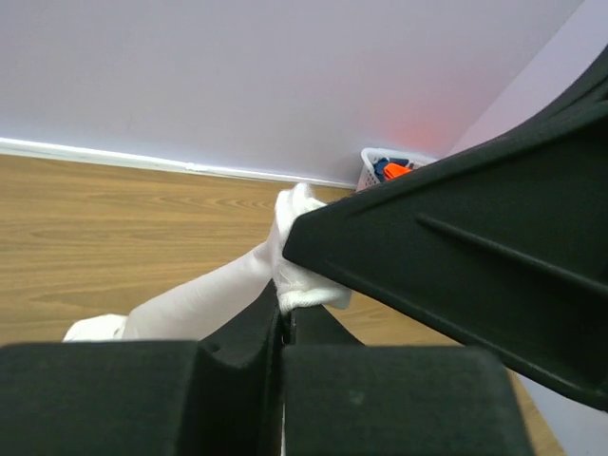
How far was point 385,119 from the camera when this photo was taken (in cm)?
73.1

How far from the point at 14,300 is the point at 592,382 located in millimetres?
504

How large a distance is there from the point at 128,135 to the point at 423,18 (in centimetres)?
50.2

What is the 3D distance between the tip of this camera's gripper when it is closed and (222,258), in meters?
0.43

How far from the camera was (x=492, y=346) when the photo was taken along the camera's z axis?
85mm

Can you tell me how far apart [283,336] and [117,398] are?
54 millimetres

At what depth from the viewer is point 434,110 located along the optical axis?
2.473ft

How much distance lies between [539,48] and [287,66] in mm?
499

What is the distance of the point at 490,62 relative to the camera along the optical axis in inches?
27.37

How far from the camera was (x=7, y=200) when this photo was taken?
47.2 centimetres

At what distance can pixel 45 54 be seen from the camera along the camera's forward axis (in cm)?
46.4

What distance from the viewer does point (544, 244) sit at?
0.08 m

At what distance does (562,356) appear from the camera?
0.09 meters

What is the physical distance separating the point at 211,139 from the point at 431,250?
60.7 cm

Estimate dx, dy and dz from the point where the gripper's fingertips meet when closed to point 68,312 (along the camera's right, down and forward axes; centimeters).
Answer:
(-26.5, 7.2, 27.2)

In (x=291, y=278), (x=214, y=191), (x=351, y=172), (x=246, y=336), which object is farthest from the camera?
(x=351, y=172)

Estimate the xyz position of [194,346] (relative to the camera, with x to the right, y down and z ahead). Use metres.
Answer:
(-0.011, 0.011, 0.036)

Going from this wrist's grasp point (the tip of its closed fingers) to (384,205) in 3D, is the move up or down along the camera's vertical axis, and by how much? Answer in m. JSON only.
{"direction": "up", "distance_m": 0.025}

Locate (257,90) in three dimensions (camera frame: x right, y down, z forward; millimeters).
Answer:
(-78, -228, 596)

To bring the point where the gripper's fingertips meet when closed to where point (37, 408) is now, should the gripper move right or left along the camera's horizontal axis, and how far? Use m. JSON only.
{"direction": "left", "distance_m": 0.016}

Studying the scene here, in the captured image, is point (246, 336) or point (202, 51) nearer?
point (246, 336)

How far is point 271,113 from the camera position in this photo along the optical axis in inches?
25.13

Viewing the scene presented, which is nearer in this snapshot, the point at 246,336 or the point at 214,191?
the point at 246,336

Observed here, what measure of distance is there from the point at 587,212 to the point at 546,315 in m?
0.03

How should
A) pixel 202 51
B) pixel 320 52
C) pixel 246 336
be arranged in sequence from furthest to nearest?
pixel 320 52
pixel 202 51
pixel 246 336

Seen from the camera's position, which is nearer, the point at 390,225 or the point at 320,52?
the point at 390,225

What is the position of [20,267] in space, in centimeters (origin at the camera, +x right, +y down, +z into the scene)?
(-33.4, 4.1, 42.9)
